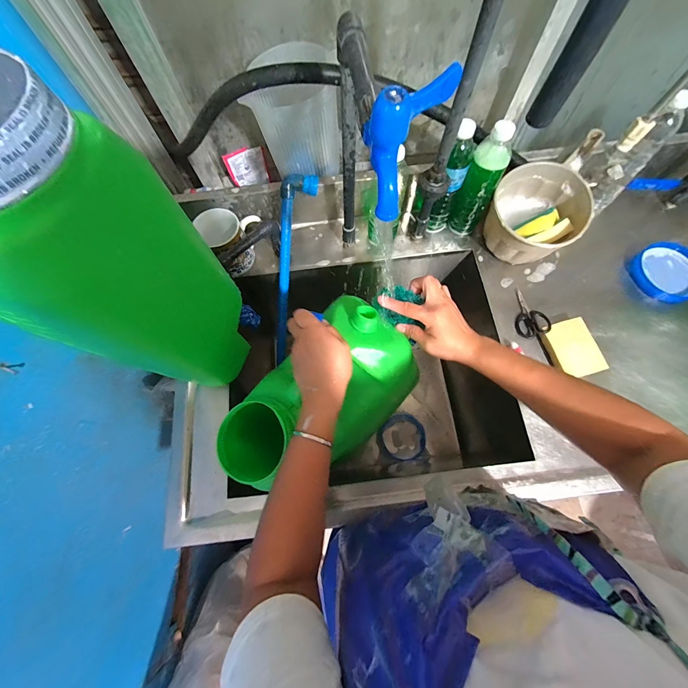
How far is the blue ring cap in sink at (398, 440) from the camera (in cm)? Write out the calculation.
Endpoints: (401, 411), (401, 462)
Real size ≈ 14.3 cm
Size in pixels = 462 - 411 = 51 px
Focal length ≈ 300 px
Depth = focal length · real size / size in pixels = 300 · 14.3 / 51 = 84.1 cm
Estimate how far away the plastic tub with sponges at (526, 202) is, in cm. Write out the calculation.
Endpoints: (486, 215), (594, 215)
Real size ≈ 21.2 cm
Size in pixels = 594 - 486 = 108 px
Depth = focal length · real size / size in pixels = 300 · 21.2 / 108 = 58.9 cm
